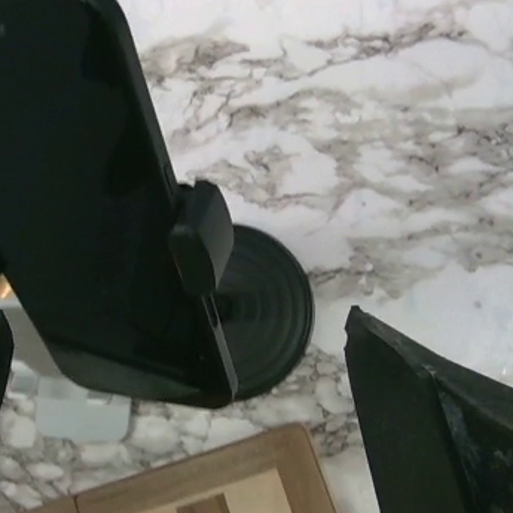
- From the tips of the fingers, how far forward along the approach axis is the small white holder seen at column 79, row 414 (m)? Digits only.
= 0.083
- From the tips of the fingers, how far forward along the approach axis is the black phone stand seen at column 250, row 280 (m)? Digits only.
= 0.137
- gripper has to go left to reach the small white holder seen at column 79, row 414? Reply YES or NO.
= YES
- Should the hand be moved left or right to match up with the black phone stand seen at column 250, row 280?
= right
